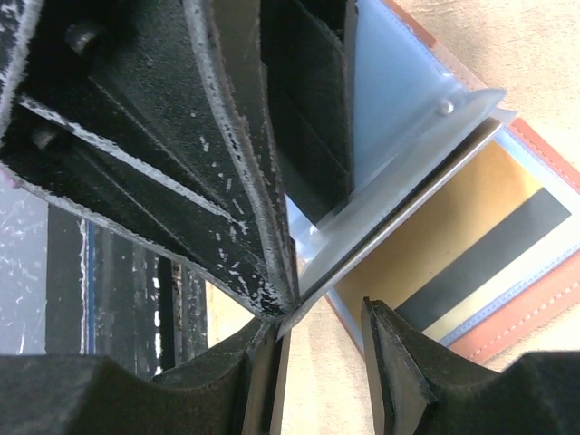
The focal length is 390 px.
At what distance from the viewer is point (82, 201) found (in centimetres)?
9.6

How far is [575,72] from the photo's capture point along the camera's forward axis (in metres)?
0.125

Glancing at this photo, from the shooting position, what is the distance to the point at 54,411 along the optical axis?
33 millimetres

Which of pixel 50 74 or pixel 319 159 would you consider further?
pixel 319 159

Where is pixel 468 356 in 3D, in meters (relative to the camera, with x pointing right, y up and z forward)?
(0.065, -0.050, 0.135)

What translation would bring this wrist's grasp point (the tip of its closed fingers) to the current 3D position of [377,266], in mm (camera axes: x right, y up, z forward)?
(22, 17, 13)

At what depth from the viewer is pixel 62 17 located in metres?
0.072

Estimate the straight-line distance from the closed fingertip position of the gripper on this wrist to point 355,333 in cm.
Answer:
2.5

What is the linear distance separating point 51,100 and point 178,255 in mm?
43

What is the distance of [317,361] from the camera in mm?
174

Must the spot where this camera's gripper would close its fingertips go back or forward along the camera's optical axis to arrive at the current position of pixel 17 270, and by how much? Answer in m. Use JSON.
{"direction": "forward", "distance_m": 0.172}

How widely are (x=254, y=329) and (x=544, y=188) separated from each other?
101 mm

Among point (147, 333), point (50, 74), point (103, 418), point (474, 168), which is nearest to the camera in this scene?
point (103, 418)

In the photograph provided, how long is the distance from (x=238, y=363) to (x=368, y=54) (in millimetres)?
130

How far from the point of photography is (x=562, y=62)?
0.420 ft

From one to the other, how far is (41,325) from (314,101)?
10.44 inches

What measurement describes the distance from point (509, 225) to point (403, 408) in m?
0.083

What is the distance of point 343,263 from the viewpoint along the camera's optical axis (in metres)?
0.114

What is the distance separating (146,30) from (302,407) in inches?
6.30

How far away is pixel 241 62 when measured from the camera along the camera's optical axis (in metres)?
0.071

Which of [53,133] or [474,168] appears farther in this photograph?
[474,168]

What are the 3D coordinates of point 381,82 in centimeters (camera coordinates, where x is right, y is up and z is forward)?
(3.7, 5.5, 15.7)

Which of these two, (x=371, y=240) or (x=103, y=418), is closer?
(x=103, y=418)

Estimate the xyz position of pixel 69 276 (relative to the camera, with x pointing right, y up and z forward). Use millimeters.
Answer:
(-146, -40, 278)

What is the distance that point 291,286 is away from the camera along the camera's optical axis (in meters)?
0.104

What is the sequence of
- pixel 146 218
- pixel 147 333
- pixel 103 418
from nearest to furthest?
1. pixel 103 418
2. pixel 146 218
3. pixel 147 333

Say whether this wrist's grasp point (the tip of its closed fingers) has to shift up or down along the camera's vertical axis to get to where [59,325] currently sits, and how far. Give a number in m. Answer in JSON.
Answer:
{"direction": "down", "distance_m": 0.035}
